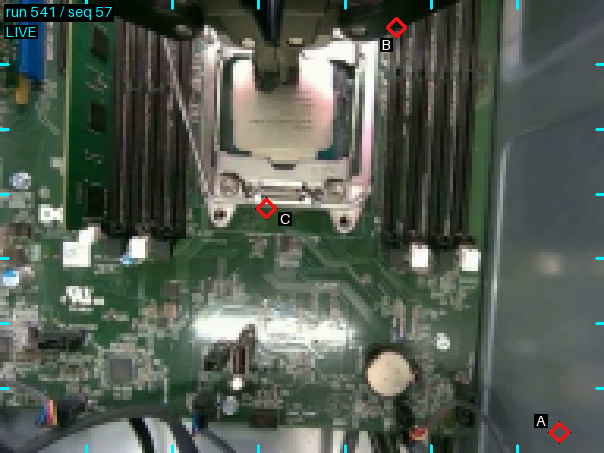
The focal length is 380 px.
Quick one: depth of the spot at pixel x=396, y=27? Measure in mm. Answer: 92 millimeters
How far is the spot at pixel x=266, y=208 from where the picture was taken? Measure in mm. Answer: 168 millimeters
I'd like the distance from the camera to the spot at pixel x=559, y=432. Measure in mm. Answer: 116 millimeters
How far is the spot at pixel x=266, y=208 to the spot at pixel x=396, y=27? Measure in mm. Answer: 95 millimeters
